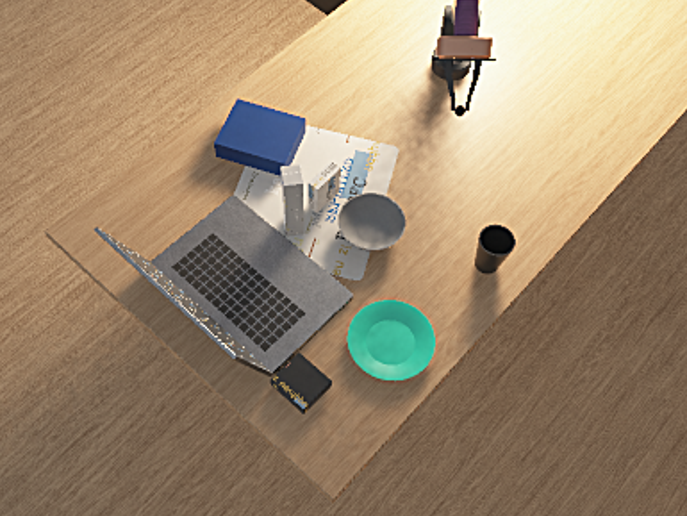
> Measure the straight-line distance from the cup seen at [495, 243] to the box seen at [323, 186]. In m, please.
0.36
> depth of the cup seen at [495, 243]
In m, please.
1.45
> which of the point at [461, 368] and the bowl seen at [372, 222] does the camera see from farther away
point at [461, 368]
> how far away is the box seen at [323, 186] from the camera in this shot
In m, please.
1.45
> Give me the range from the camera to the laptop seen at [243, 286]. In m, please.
1.40
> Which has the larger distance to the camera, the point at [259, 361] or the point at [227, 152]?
point at [227, 152]
